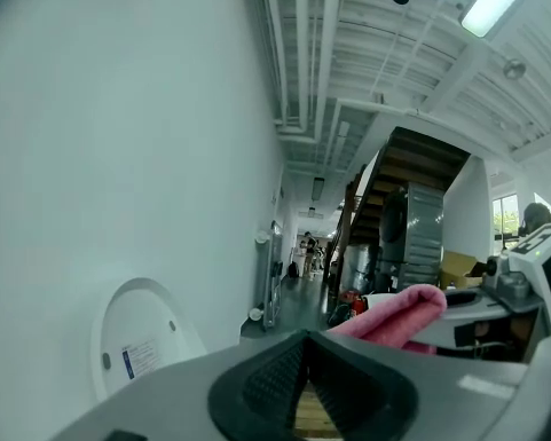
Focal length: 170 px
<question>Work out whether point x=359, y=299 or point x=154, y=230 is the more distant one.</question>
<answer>point x=359, y=299</answer>
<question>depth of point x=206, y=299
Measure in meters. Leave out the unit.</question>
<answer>0.86</answer>
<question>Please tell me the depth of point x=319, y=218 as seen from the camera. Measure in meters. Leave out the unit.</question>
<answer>3.79</answer>
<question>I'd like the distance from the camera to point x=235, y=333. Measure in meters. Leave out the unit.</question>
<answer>1.29</answer>
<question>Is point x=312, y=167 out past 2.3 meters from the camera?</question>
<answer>Yes</answer>
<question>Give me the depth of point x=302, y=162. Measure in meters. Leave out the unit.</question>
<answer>3.00</answer>
